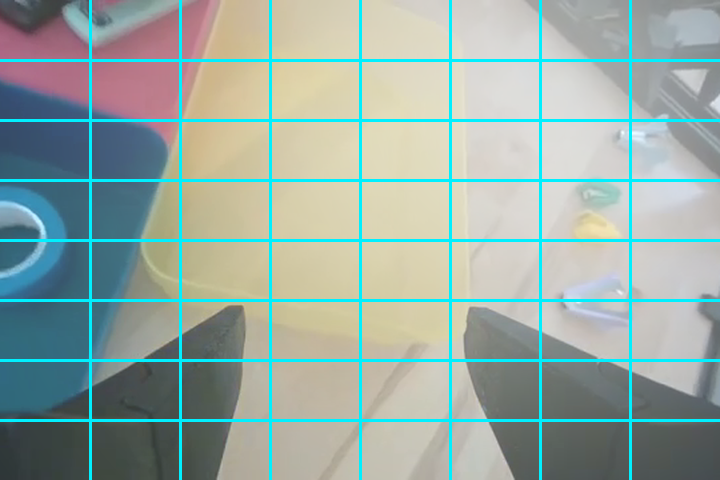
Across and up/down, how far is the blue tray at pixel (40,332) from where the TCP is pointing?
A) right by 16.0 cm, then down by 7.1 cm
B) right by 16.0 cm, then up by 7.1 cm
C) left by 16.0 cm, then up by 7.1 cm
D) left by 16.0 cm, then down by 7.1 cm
D) left by 16.0 cm, then down by 7.1 cm
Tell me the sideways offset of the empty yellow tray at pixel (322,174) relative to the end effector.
Left by 0.3 cm
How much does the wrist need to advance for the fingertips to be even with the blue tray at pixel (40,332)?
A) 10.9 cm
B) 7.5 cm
A) 10.9 cm
